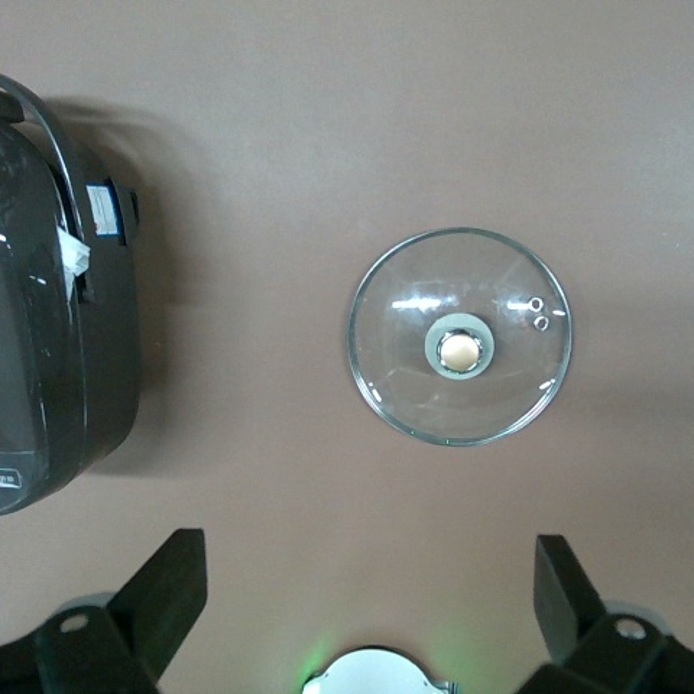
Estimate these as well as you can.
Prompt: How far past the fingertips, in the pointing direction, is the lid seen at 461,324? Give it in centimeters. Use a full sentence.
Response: To be level with the lid seen at 461,324, the gripper must still advance 41.0 centimetres.

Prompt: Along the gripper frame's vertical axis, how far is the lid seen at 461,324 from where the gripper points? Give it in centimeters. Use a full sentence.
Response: For the arm to point straight at the lid seen at 461,324, its up/down shift in the gripper's frame is 5.5 centimetres up.

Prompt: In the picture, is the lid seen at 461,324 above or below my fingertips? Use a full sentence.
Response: In the picture, the lid seen at 461,324 is above the fingertips.

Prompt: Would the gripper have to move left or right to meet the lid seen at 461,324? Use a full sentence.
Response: The lid seen at 461,324 lies to the gripper's right.

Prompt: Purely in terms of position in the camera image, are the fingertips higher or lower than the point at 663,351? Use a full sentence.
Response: In the camera image, the fingertips appear lower than the point at 663,351.

